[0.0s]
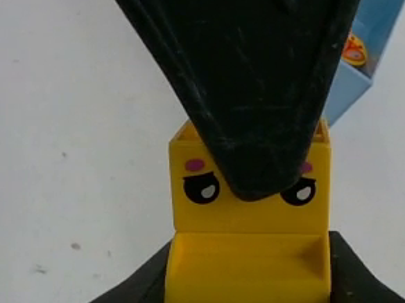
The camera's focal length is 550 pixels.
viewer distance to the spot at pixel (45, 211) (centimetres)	38.6
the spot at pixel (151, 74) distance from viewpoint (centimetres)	47.5
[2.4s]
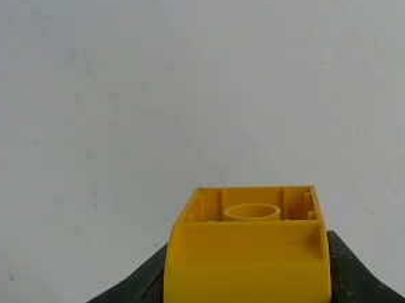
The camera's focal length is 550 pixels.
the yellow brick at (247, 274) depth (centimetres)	10.1
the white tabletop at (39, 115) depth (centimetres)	37.8
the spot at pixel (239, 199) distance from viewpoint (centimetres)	14.6
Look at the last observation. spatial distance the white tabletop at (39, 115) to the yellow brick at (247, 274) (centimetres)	30.2
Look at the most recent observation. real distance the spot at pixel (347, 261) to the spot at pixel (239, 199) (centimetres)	4.0
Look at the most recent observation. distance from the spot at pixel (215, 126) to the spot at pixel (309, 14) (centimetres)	14.5
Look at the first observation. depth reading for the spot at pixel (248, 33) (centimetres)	9.2
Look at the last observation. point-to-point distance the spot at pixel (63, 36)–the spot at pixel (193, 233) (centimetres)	32.4
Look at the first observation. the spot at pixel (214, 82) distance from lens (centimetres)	9.6
